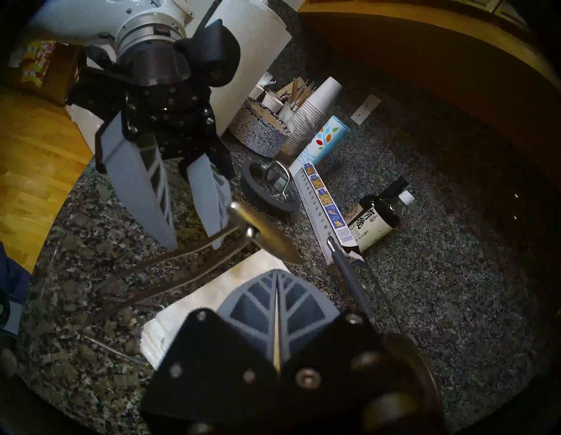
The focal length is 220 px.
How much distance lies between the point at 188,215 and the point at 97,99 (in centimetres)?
20.3

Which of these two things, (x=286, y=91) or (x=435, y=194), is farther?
(x=286, y=91)

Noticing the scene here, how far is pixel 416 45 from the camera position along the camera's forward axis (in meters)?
0.389

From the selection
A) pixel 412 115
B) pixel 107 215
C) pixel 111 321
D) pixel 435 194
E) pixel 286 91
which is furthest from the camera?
pixel 286 91

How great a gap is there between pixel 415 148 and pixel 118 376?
72.2 cm

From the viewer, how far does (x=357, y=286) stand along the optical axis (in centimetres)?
33.6

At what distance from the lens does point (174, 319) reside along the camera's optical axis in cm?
15.7

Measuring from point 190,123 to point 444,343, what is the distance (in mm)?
572

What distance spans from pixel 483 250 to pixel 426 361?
249mm

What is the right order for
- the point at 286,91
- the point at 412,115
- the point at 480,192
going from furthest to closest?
the point at 286,91 → the point at 412,115 → the point at 480,192

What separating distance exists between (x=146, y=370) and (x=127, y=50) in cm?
26.4

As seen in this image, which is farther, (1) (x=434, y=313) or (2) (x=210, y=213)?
(1) (x=434, y=313)

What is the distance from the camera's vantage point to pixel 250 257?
0.814 ft

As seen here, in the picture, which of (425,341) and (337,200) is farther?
(337,200)

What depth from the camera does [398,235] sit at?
52.1 cm

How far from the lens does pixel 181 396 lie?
0.147 feet

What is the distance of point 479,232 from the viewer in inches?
14.89

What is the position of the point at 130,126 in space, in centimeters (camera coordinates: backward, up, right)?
(-11.3, 5.2, -8.5)

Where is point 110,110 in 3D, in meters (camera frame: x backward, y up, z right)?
(-0.119, 0.068, -0.107)

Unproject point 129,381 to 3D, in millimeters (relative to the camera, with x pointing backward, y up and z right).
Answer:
(-135, -130, -116)

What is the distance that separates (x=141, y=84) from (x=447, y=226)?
0.577m

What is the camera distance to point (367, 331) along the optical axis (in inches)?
2.59

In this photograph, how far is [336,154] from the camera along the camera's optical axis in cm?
78.5
